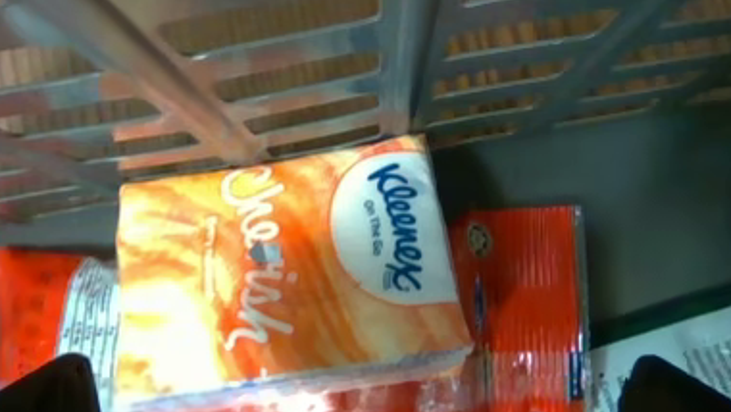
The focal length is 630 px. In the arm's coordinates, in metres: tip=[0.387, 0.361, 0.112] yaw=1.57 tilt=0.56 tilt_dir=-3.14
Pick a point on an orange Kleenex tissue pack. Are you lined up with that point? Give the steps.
Orange Kleenex tissue pack: pixel (293, 276)
Going straight down, the gripper lands at: (347, 353)
Gap right in the image ≈ -0.011 m
Gap up in the image ≈ 0.015 m
Image right, in the arm's axes = (cos(yaw), sin(yaw)) = (cos(1.57), sin(1.57)) = (0.001, 1.000)
Image up, in the arm's axes = (-sin(yaw), cos(yaw)) = (-1.000, 0.001)
Move = gap right · image right + gap up · image up = -0.011 · (0.001, 1.000) + 0.015 · (-1.000, 0.001) = (-0.015, -0.011) m
Goal = tip + move = (0.387, 0.361) + (-0.015, -0.011) = (0.372, 0.350) m
Distance to move = √((-0.015)² + (-0.011)²) = 0.019 m
Lined up (within 0.02 m)? 0.019 < 0.02, so yes
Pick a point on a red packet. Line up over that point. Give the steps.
Red packet: pixel (522, 384)
Going straight down, the gripper lands at: (347, 353)
Gap right in the image ≈ 0.046 m
Gap up in the image ≈ -0.015 m
Image right, in the arm's axes = (cos(yaw), sin(yaw)) = (cos(1.57), sin(1.57)) = (0.001, 1.000)
Image up, in the arm's axes = (-sin(yaw), cos(yaw)) = (-1.000, 0.001)
Move = gap right · image right + gap up · image up = 0.046 · (0.001, 1.000) + (-0.015) · (-1.000, 0.001) = (0.015, 0.046) m
Goal = tip + move = (0.387, 0.361) + (0.015, 0.046) = (0.402, 0.407) m
Distance to move = √(0.015² + 0.046²) = 0.048 m
Lined up before moving (within 0.02 m)? 0.048 ≥ 0.02, so no
